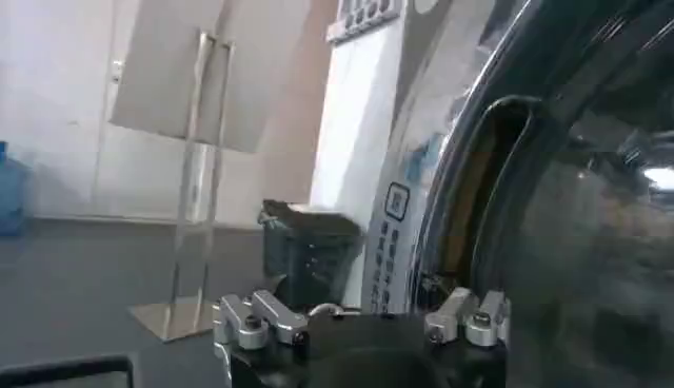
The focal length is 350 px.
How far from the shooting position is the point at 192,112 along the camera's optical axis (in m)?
1.104

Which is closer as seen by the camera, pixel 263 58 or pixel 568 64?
pixel 568 64

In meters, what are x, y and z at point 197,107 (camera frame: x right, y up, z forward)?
(-0.458, 0.299, 1.108)

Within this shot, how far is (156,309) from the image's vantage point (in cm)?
125.5

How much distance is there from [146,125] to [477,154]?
3.585 ft

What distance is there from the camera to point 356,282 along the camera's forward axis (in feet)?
4.840

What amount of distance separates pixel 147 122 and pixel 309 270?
800mm

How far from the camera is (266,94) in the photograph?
4.295ft

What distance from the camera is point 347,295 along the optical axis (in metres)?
1.512

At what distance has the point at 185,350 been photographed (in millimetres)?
1047

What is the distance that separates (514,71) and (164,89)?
3.603 ft

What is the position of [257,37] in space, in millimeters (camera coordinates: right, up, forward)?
(-291, 566, 1206)

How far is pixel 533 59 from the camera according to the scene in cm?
19.5

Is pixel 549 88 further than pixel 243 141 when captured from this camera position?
No

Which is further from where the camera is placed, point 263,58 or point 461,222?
point 263,58

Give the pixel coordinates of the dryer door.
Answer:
(549, 212)

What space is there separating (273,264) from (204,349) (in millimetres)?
501

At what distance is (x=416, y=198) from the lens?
0.234 metres
